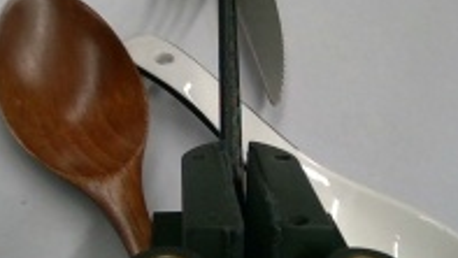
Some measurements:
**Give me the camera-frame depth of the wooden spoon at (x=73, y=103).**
approx. 14.3 centimetres

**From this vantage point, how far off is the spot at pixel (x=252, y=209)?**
approx. 9.4 centimetres

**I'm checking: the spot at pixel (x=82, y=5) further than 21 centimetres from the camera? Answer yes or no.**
no

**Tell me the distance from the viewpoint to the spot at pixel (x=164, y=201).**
approx. 14.5 centimetres

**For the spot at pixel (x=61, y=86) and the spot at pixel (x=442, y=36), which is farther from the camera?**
the spot at pixel (x=442, y=36)

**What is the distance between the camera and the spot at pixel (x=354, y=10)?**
approx. 21.5 centimetres

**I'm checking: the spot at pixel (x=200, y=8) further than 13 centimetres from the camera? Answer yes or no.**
yes

